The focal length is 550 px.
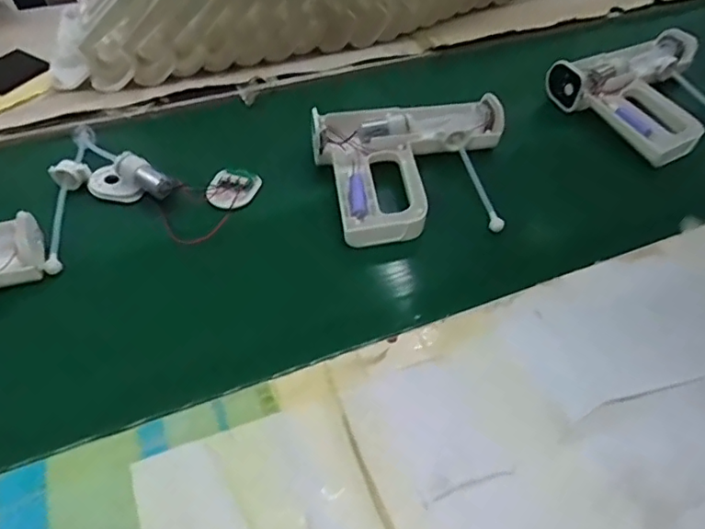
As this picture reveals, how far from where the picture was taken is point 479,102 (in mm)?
652

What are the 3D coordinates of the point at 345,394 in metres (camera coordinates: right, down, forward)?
(-0.005, 0.097, 0.411)

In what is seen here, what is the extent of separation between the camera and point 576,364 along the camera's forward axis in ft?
1.428

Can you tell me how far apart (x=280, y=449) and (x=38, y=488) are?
158 millimetres

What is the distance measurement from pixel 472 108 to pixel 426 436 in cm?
41.1

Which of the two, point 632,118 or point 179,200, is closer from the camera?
point 179,200

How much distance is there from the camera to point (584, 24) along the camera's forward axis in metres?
0.874

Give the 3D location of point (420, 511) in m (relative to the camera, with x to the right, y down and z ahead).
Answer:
(0.045, 0.163, 0.362)

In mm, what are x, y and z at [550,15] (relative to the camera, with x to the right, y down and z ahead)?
(320, -402, 915)

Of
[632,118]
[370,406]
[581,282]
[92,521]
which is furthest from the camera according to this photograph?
[632,118]

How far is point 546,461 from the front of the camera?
15.11 inches

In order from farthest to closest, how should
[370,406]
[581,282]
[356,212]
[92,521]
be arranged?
[356,212], [581,282], [370,406], [92,521]

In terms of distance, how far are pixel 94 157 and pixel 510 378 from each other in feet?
1.584

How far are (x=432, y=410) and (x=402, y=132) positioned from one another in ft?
1.068

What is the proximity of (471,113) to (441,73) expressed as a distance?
0.175 m

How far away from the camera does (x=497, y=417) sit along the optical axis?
0.405 metres

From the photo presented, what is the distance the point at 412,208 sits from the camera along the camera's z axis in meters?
0.539

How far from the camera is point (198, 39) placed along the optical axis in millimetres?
710

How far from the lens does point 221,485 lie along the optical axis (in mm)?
358

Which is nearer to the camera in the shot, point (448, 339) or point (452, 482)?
point (452, 482)

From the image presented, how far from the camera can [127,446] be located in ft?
1.241

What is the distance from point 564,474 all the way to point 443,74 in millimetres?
591

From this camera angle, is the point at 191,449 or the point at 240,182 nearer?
the point at 191,449
